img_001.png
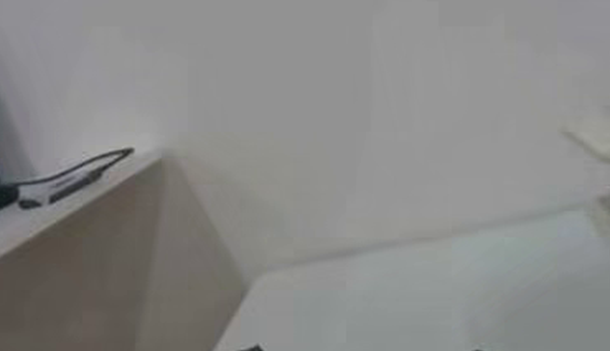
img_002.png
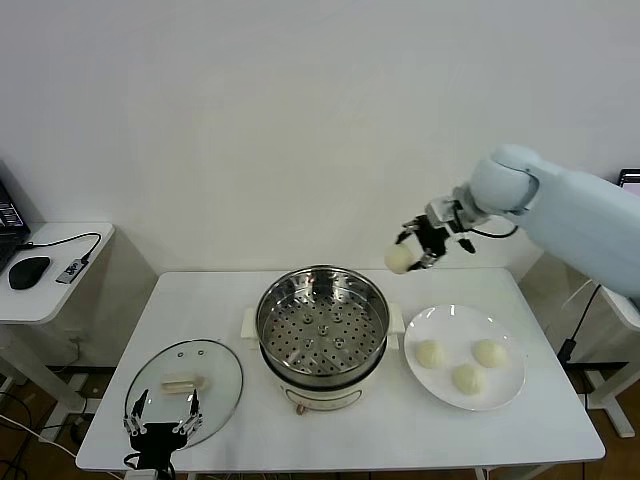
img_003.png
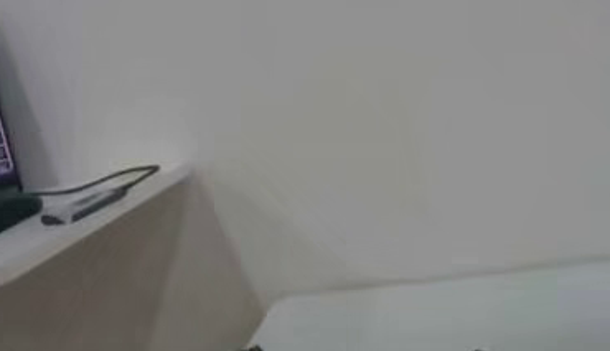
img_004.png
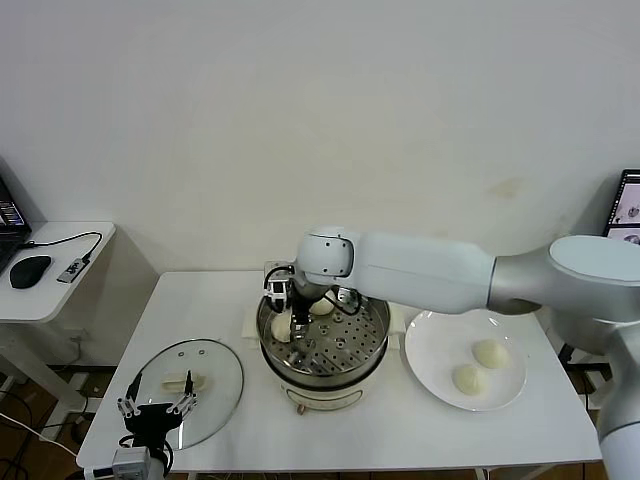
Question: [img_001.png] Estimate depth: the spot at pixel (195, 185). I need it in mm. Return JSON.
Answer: {"estimate_mm": 772}

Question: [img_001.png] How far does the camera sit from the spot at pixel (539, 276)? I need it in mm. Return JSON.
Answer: {"estimate_mm": 536}

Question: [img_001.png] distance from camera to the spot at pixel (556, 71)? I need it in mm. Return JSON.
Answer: {"estimate_mm": 632}

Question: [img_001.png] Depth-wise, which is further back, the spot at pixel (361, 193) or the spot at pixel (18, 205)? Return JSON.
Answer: {"estimate": "spot at pixel (361, 193)"}

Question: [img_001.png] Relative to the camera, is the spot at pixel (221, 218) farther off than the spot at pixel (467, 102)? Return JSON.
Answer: {"estimate": true}

